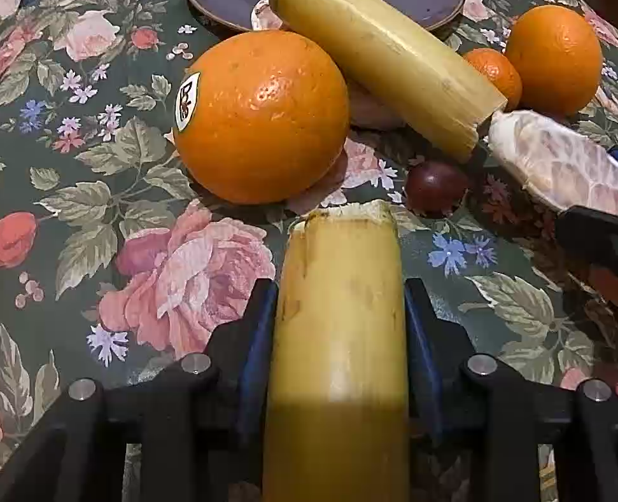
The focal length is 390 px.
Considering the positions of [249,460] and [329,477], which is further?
[249,460]

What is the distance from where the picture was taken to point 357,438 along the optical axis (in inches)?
3.20

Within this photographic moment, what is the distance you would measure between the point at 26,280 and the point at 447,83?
17.2 cm

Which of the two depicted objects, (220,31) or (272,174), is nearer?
(272,174)

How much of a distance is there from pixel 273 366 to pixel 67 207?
0.344 feet

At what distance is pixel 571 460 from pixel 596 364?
75 mm

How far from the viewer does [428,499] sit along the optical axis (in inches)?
3.92

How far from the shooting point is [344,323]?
95 mm

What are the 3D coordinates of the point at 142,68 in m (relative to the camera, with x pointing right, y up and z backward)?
(-0.092, 0.094, -0.180)

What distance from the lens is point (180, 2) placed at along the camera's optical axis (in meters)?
0.208

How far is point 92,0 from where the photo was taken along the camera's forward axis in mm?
206

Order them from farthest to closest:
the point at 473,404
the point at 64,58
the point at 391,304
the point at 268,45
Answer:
1. the point at 64,58
2. the point at 268,45
3. the point at 391,304
4. the point at 473,404

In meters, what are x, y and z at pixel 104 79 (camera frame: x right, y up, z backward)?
(-0.113, 0.087, -0.176)

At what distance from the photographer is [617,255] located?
0.294 ft

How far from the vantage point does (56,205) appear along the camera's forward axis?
0.135 meters

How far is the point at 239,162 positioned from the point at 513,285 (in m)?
0.105

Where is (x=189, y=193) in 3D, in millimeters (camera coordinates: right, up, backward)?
(-47, 21, -148)

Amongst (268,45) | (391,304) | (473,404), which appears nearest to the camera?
(473,404)

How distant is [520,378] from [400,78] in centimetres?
10.6

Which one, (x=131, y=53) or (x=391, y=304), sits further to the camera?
(x=131, y=53)

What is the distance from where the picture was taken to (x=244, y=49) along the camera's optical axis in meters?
0.121

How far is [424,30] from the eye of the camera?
0.131 meters
